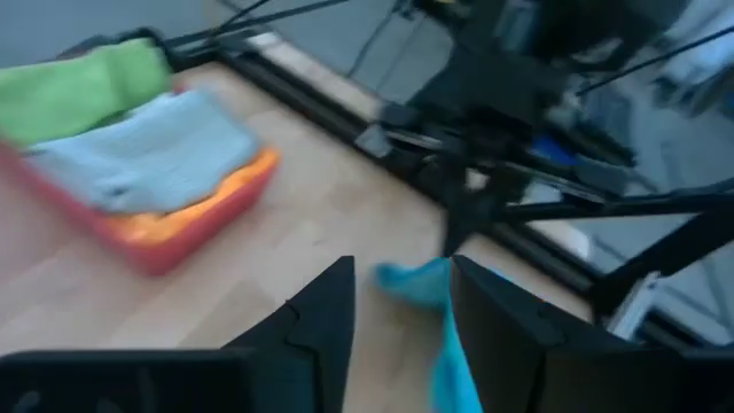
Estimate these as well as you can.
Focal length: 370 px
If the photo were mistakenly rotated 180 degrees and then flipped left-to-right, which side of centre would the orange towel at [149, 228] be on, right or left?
left
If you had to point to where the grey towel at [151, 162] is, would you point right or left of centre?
left
